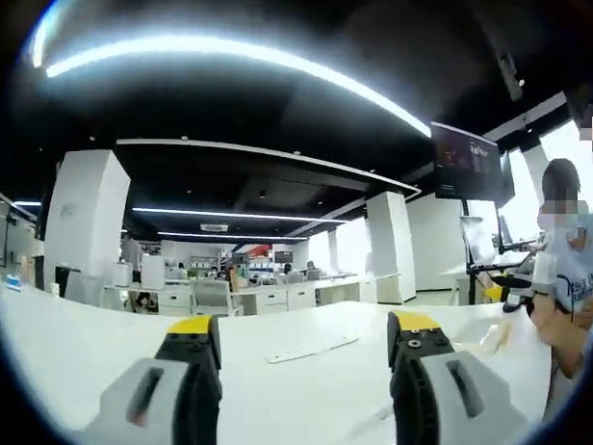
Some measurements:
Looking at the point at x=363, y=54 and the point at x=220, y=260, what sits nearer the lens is the point at x=363, y=54.
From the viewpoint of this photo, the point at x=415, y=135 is 2.8 m away.
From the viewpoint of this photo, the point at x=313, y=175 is 3.8 m away.
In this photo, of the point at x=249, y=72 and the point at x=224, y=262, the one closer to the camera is the point at x=249, y=72.
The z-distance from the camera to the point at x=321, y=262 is 5.8 m.
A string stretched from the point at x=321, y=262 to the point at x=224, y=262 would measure 2.8 m.
